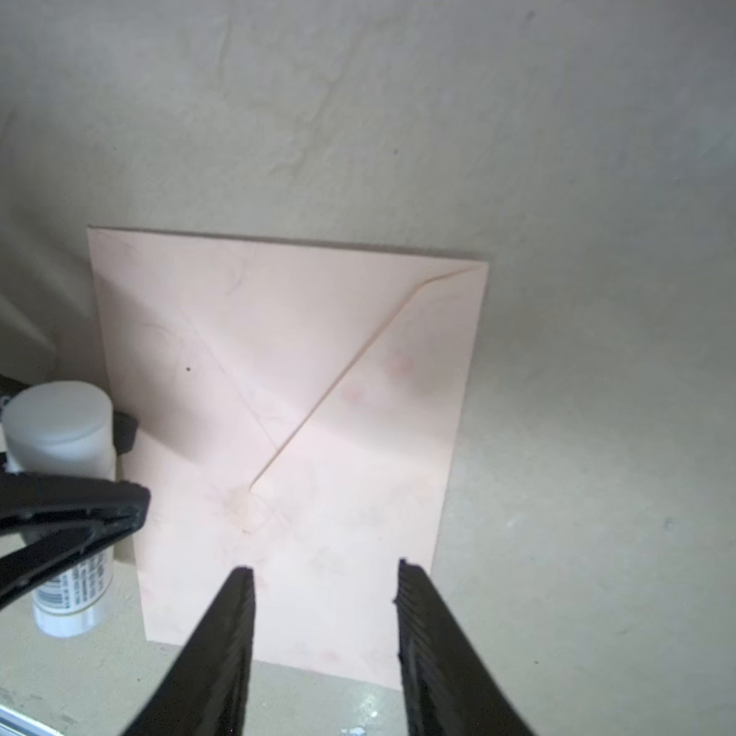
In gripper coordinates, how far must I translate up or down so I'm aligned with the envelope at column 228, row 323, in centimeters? up 4.1
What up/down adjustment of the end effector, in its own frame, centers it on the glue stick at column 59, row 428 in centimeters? up 2.5
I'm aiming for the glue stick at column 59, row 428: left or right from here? left
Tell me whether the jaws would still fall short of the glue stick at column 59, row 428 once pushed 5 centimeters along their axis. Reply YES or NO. NO
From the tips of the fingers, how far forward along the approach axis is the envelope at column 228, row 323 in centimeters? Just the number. 5.1
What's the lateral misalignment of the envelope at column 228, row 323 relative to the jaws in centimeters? left 2.7
